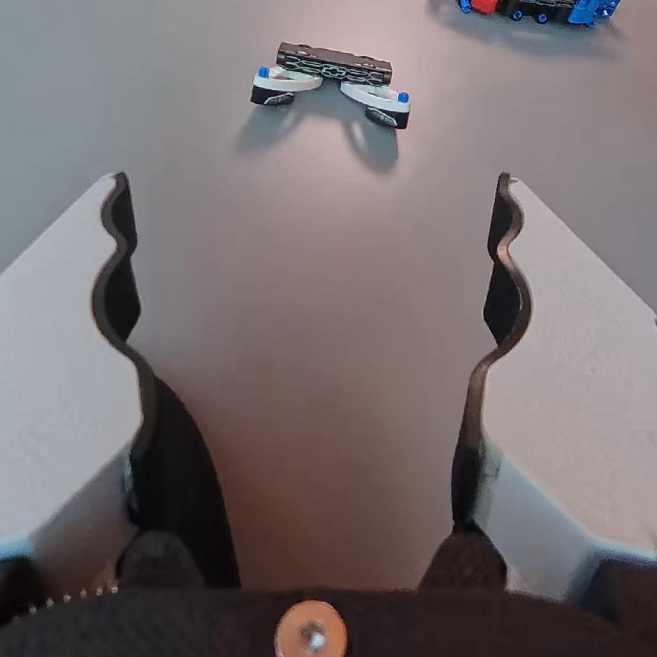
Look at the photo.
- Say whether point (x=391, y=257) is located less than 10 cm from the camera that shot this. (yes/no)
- No
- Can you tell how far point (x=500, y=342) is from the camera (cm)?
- Approximately 10.8 cm
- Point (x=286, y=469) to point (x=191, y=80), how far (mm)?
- Approximately 186 mm
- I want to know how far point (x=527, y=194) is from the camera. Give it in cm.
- Approximately 11.9 cm
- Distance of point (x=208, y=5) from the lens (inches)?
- Approximately 11.9 in
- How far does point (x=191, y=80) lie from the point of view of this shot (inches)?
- Approximately 10.6 in
